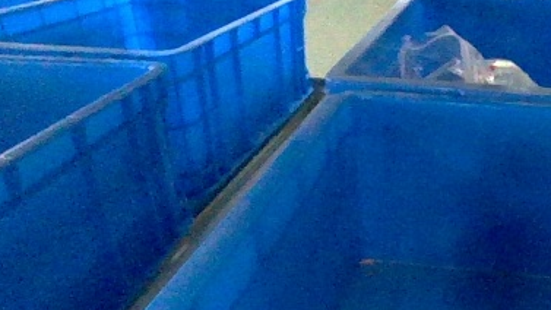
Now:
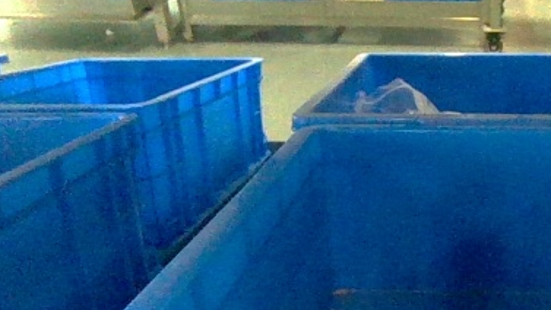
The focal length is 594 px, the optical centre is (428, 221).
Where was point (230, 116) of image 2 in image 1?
[270, 54]
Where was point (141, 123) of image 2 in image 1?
[172, 72]
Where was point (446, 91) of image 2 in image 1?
[498, 33]
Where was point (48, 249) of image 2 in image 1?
[73, 213]
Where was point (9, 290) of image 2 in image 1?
[33, 258]
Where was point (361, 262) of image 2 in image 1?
[390, 234]
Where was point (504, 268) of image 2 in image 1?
[539, 252]
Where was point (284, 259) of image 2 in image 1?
[303, 246]
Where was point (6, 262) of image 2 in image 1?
[29, 231]
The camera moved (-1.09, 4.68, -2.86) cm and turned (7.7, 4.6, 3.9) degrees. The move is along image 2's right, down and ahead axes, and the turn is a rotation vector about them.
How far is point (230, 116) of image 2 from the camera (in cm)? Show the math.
Same point in image 1: (270, 54)
Lens distortion: small
Without the rotation = (270, 54) rotated by (-7.7, -4.6, -3.9) degrees = (214, 147)
Disparity in y = 147 − 116 = 31 px
Pixels from centre = 147 − 221 = -74 px
Depth = (focal length × move down − pixels from centre × move ahead) / disparity = (594 × 4.68 − (-74) × (-2.86)) / 31 = (2779.92 − 211.64) / 31 = 2568.28 / 31 = 82.8 cm
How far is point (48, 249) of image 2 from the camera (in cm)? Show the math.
Same point in image 1: (73, 213)
Lens distortion: small
Without the rotation = (73, 213) rotated by (-7.7, -4.6, -3.9) degrees = (4, 322)
Disparity in y = 322 − 249 = 73 px
Pixels from centre = 322 − 221 = 101 px
Depth = (focal length × move down − pixels from centre × move ahead) / disparity = (594 × 4.68 − 101 × (-2.86)) / 73 = (2779.92 − (-288.86)) / 73 = 3068.78 / 73 = 42.0 cm
